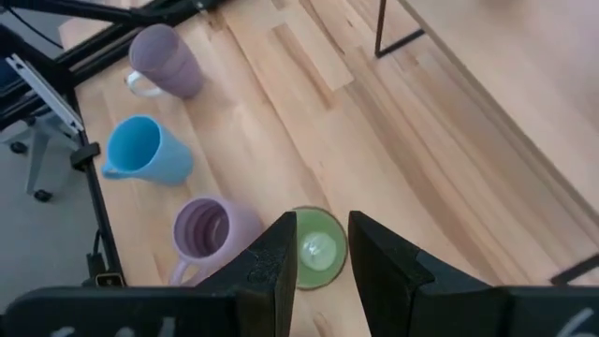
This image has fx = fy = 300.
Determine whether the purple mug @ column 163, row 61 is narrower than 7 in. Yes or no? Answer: Yes
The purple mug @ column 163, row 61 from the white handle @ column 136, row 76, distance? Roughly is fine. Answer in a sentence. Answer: The purple mug @ column 163, row 61 and the white handle @ column 136, row 76 are 2 in apart.
